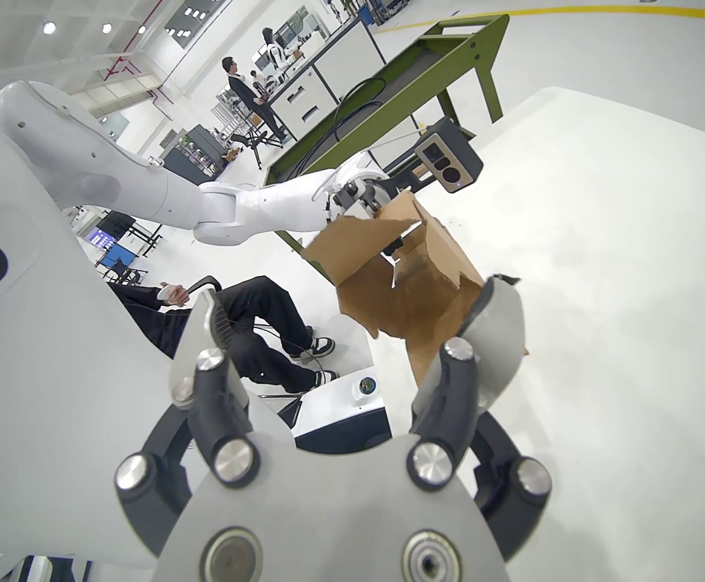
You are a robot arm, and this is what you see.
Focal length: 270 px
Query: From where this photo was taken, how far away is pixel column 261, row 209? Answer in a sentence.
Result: Seen from the camera, pixel column 261, row 209 lies at a depth of 0.43 m.
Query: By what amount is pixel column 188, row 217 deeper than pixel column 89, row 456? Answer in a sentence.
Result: Relative to pixel column 89, row 456, pixel column 188, row 217 is further back by 0.24 m.
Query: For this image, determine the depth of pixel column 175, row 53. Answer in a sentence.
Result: The camera sees pixel column 175, row 53 at a depth of 4.54 m.
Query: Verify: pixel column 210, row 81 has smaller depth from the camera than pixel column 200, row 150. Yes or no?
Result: no
